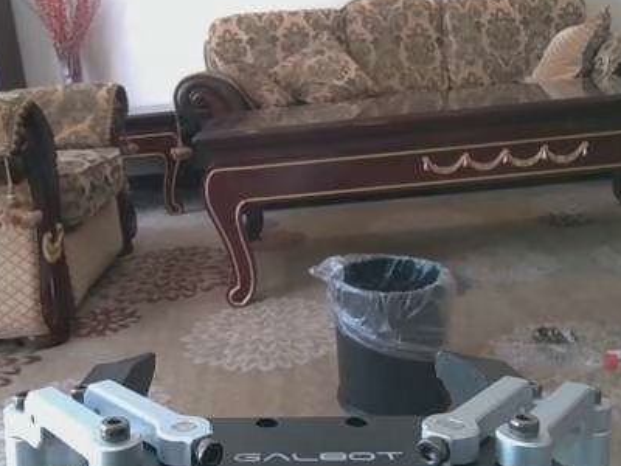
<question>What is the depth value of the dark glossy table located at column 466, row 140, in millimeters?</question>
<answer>1701 mm.</answer>
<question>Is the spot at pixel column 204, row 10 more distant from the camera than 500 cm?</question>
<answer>No.</answer>
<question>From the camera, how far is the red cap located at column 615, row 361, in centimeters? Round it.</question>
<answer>127 cm.</answer>
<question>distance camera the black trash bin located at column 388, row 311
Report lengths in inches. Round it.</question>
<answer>43 in.</answer>
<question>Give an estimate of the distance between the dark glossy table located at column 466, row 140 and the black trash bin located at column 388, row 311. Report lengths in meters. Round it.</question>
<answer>0.77 m.</answer>
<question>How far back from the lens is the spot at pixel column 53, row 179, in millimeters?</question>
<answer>1582 mm.</answer>
